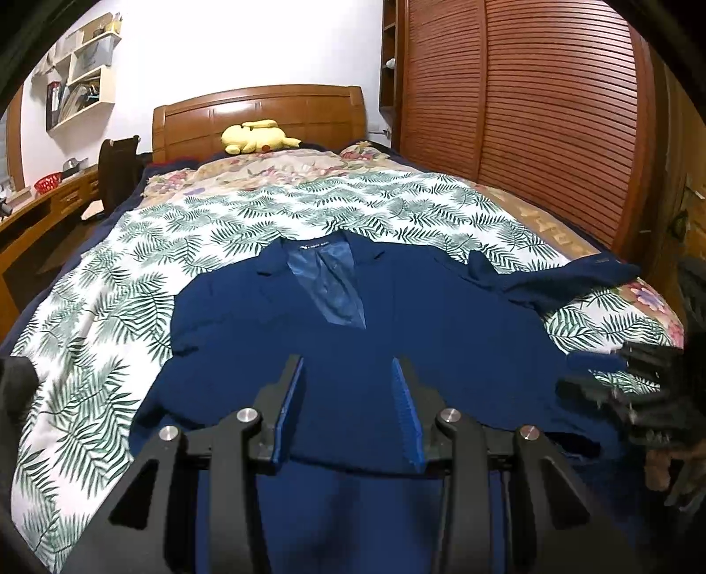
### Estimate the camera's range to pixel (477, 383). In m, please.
0.228

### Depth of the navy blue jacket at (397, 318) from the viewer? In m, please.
0.319

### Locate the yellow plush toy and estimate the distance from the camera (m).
(258, 136), 1.298 m

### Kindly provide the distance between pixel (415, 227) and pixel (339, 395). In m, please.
0.436

